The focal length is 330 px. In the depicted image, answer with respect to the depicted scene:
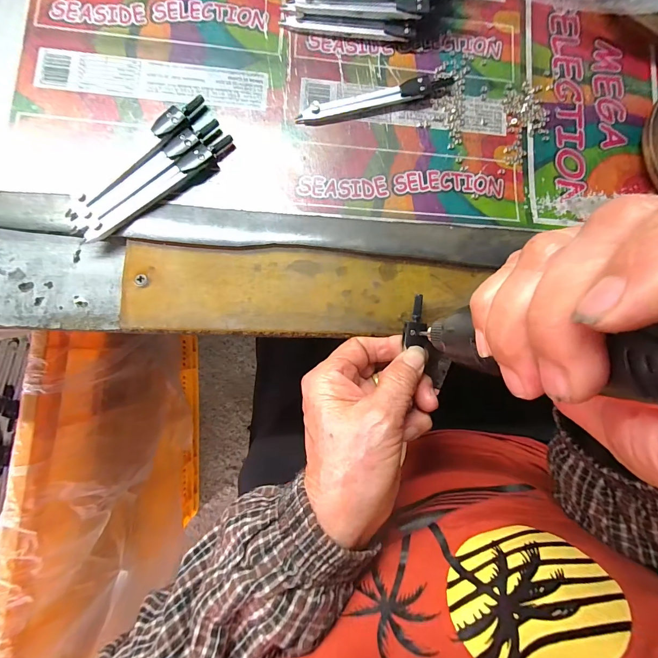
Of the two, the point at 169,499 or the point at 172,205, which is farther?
the point at 169,499

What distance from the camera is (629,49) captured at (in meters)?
0.248

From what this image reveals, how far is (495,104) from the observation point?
240 millimetres

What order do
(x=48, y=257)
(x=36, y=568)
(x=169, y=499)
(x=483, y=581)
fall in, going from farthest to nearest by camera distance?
(x=169, y=499) > (x=36, y=568) > (x=48, y=257) > (x=483, y=581)

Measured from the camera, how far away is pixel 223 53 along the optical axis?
231mm

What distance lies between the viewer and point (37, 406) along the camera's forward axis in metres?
0.328

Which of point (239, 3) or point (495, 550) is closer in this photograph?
point (495, 550)

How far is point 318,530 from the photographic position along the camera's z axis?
16.5cm

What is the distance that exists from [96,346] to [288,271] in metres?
0.333

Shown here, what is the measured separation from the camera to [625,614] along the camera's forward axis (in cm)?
14.2

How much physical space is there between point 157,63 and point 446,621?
386 mm

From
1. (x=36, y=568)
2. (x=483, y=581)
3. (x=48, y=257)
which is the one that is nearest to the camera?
(x=483, y=581)

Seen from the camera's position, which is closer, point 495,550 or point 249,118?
point 495,550

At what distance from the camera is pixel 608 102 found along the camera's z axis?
24.6 cm

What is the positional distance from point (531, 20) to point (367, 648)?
0.431m

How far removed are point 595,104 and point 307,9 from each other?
23.1 cm

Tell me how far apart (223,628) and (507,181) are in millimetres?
323

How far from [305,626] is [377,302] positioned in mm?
178

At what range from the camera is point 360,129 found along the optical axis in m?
0.234

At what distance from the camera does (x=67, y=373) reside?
36.3 centimetres

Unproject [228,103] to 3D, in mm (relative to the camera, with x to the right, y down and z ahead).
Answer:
(-71, -160, 228)

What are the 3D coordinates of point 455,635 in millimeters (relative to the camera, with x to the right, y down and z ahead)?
(62, 149, 165)

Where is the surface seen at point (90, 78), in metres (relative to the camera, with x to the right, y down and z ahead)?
(-0.164, -0.173, 0.224)
